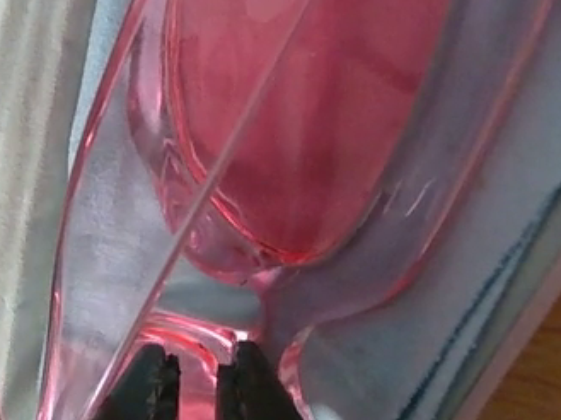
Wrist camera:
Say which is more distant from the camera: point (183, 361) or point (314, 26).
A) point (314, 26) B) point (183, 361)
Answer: B
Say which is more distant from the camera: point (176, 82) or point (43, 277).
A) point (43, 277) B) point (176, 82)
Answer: A
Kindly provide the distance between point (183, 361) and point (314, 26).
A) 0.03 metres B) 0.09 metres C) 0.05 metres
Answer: C
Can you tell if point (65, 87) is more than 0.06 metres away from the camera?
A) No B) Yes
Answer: B
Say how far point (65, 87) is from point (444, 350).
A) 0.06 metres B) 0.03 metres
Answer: A
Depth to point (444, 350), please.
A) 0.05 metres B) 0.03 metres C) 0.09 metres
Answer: C
